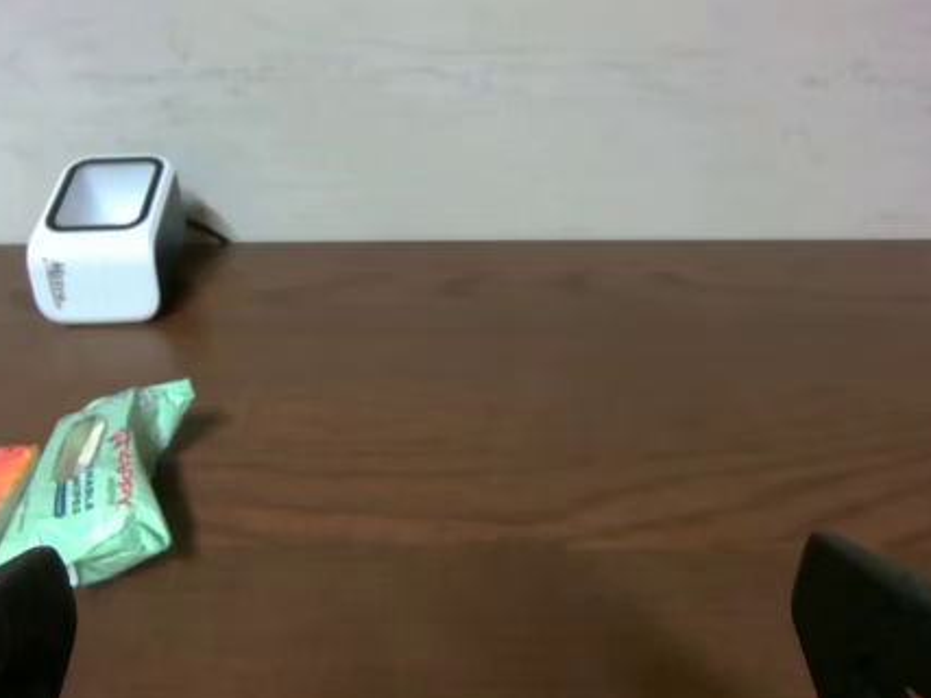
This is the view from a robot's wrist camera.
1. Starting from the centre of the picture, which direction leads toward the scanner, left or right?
left
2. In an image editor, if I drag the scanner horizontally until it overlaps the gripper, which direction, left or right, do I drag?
right
